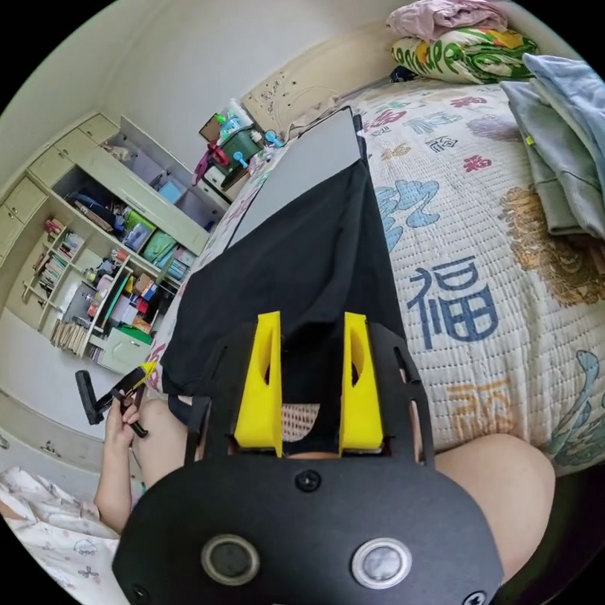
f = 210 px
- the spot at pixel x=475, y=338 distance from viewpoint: 0.19 m.
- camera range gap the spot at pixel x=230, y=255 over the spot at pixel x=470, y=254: 0.45 m.
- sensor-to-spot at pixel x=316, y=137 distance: 1.18 m.
